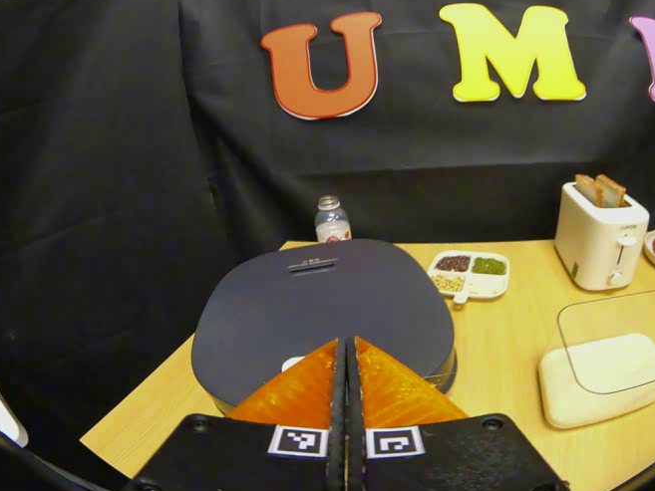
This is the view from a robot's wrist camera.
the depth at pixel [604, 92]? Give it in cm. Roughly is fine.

45 centimeters.

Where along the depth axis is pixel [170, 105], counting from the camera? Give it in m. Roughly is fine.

0.70 meters.

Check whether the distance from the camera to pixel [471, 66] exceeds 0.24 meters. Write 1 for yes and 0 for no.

1

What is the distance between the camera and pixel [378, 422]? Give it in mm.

82 millimeters.

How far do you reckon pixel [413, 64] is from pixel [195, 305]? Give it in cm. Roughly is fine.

94 centimeters.

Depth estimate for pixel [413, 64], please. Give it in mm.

579 millimeters.

